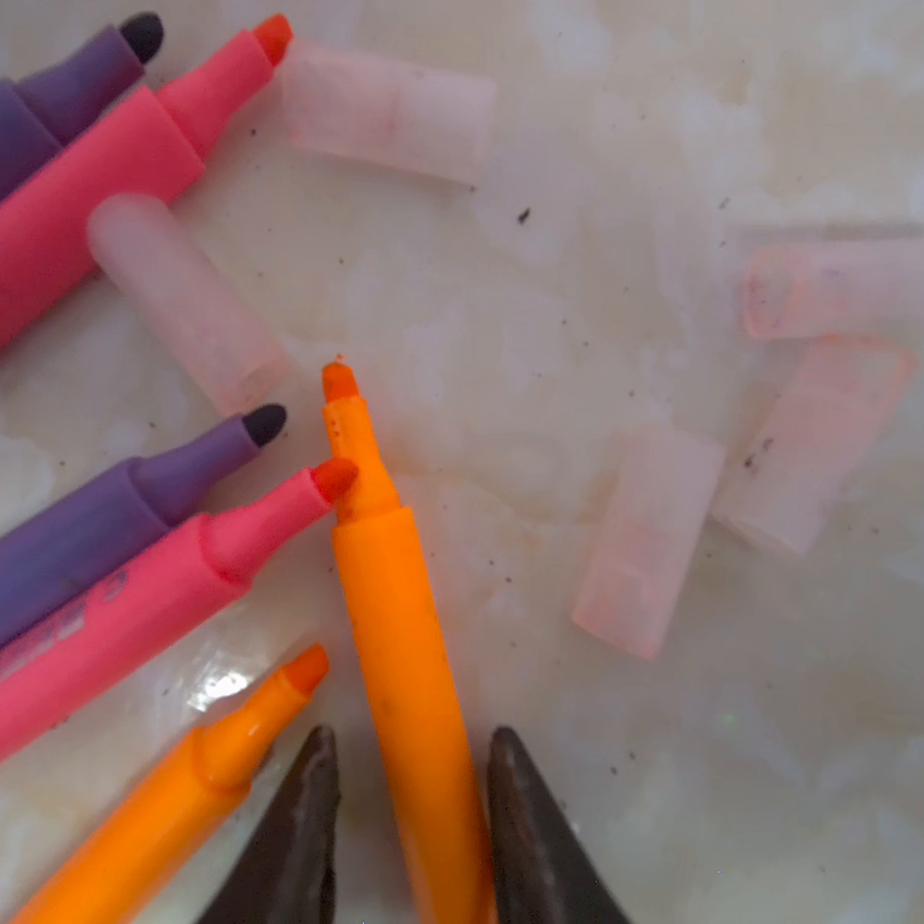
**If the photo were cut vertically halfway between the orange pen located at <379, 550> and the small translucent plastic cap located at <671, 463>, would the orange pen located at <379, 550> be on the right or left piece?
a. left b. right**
a.

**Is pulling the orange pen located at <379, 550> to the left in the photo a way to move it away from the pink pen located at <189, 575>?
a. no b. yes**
a.

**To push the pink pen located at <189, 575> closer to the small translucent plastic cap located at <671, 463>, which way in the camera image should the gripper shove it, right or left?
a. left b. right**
b.

